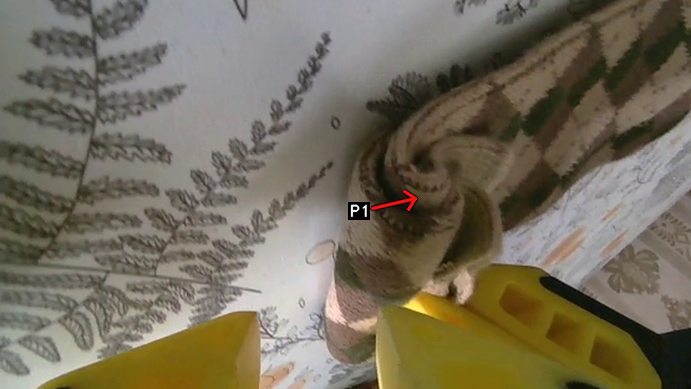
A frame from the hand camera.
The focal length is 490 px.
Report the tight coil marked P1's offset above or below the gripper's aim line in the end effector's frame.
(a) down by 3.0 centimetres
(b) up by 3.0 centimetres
b
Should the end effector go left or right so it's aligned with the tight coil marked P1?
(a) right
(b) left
a
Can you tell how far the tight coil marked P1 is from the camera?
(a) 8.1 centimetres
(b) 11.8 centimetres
a
